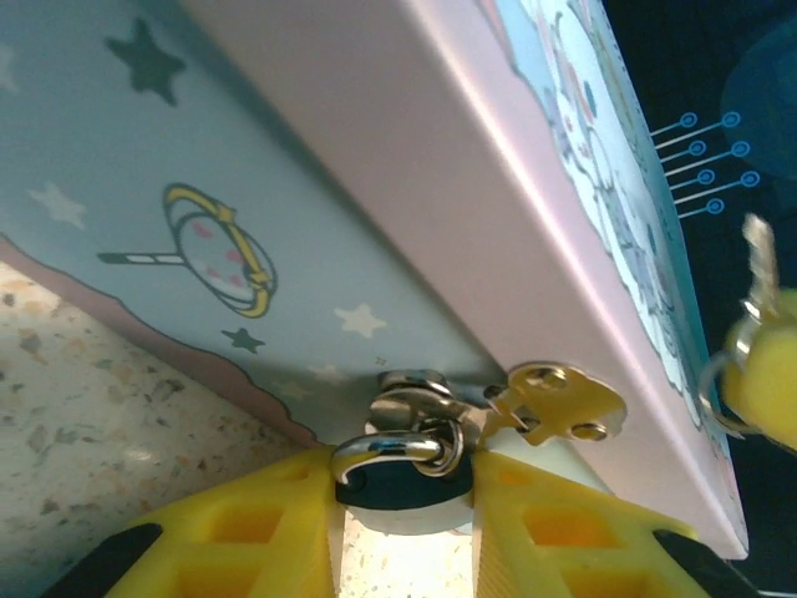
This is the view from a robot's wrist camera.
(1) Moving a pointer leftward across the image, is the padlock at (x=406, y=488) reached after the brassy hasp at (x=561, y=401)? Format: JSON
Solution: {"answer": "yes"}
(2) To list the padlock at (x=406, y=488) ahead of the brassy hasp at (x=561, y=401) when naming things across the image from one edge to the other, which edge, right or left, do you begin at? Format: JSON
Solution: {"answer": "left"}
